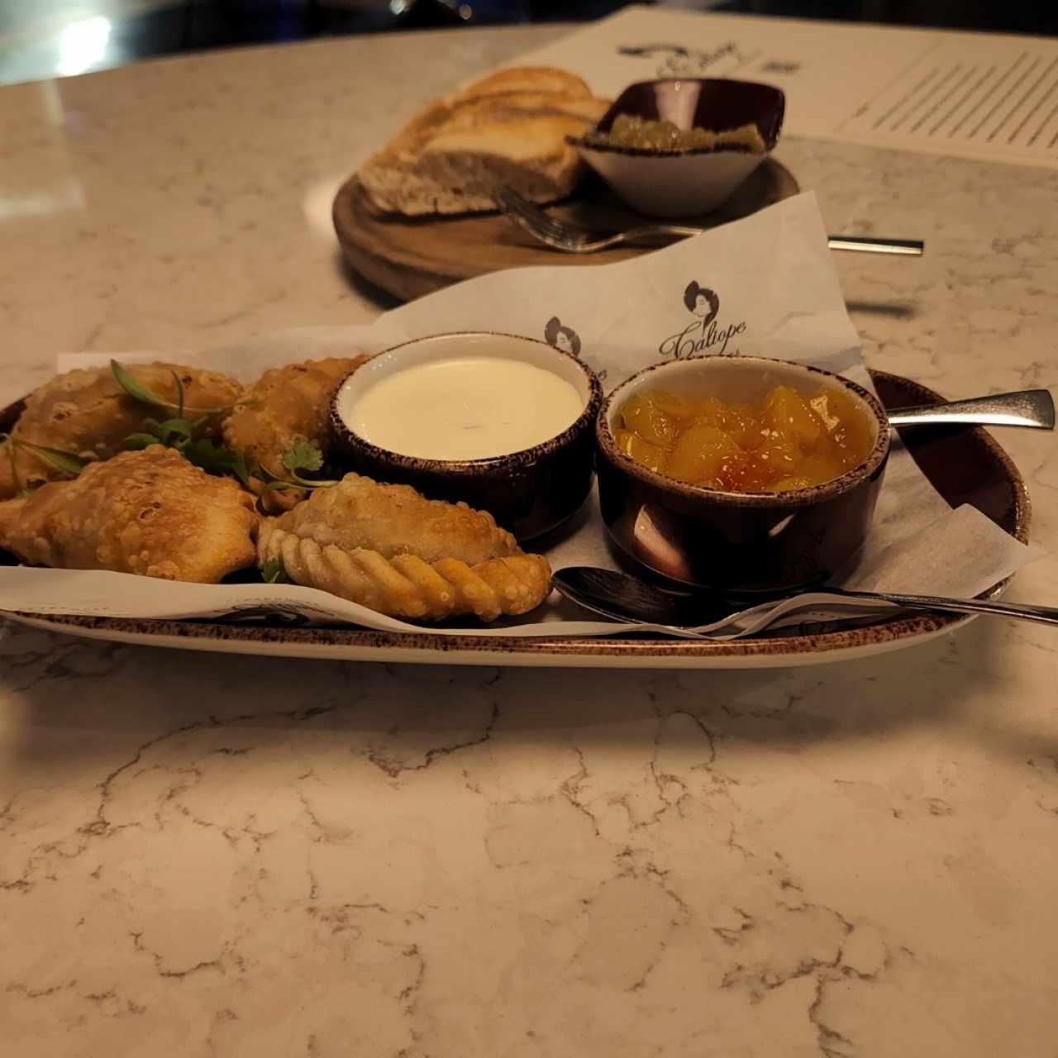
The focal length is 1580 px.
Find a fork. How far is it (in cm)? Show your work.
Position in the image: (597, 241)
Edge pixels: (502, 210), (924, 248)
Span in the image = √((924 - 502)² + (248 - 210)²) = 424 px
True span ≈ 18.4 cm
Distance = focal length · true span / span in the image = 1580 · 18.4 / 424 = 68.6 cm
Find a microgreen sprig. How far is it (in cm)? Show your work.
Position in the image: (154, 397)
Edge pixels: (110, 370), (226, 414)
Span in the image = √((226 - 110)² + (414 - 370)²) = 124 px
True span ≈ 4.1 cm
Distance = focal length · true span / span in the image = 1580 · 4.1 / 124 = 52.2 cm
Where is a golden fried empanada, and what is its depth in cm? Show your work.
Position in the image: (403, 552)
Edge pixels: (261, 525), (549, 582)
Span in the image = √((549 - 261)² + (582 - 525)²) = 294 px
True span ≈ 8.8 cm
Distance = focal length · true span / span in the image = 1580 · 8.8 / 294 = 47.3 cm
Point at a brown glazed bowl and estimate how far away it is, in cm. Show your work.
Position in the image: (736, 517)
Edge pixels: (600, 477), (873, 507)
Span in the image = √((873 - 600)² + (507 - 477)²) = 275 px
True span ≈ 8.3 cm
Distance = focal length · true span / span in the image = 1580 · 8.3 / 275 = 47.7 cm
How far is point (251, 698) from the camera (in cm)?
48.0
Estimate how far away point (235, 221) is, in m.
0.792
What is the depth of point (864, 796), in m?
0.447
